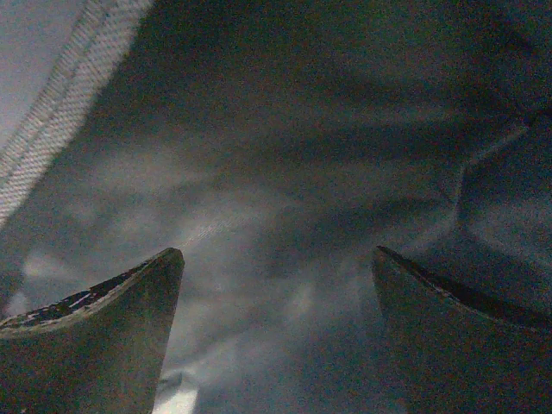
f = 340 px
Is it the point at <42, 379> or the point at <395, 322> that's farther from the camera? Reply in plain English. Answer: The point at <395, 322>, I'd say.
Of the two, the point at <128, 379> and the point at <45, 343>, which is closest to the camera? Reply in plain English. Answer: The point at <45, 343> is in front.
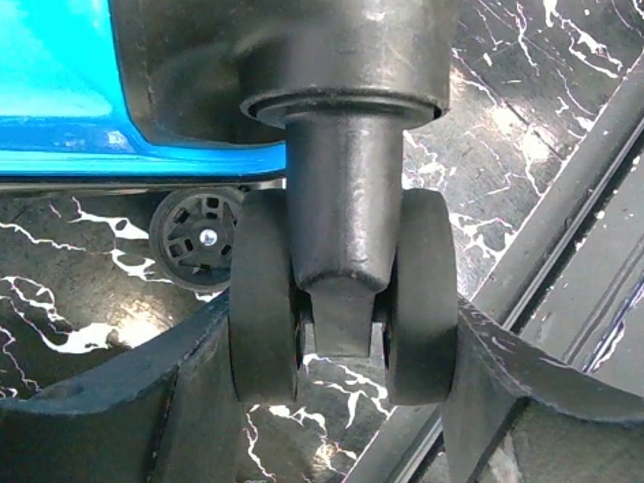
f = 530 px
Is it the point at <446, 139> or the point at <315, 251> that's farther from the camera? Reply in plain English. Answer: The point at <446, 139>, I'd say.
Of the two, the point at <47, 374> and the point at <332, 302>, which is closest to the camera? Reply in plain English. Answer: The point at <332, 302> is in front.
